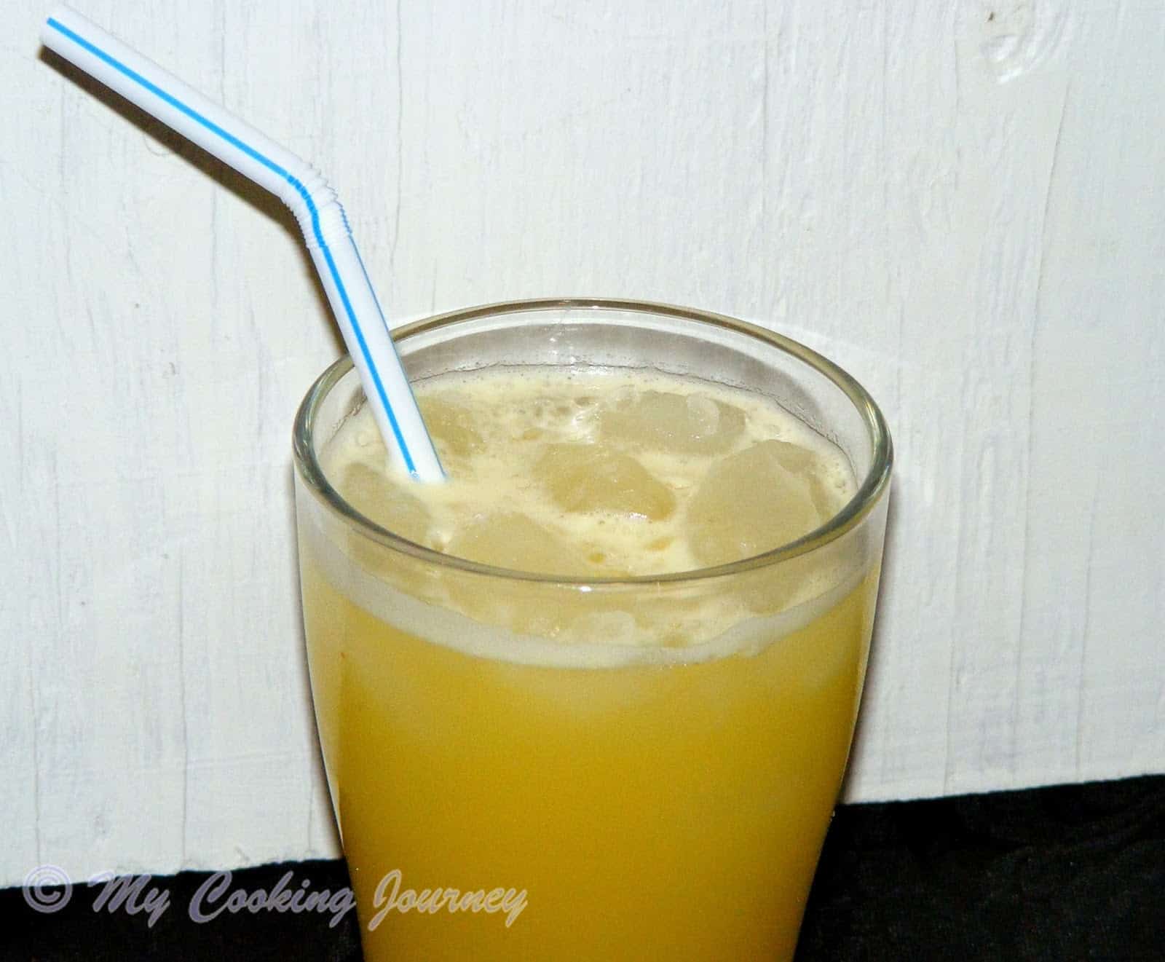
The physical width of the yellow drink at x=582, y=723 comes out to 8 centimetres.
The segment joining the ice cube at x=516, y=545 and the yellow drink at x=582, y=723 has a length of 3 centimetres.
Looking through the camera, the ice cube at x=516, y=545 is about 32 centimetres away.
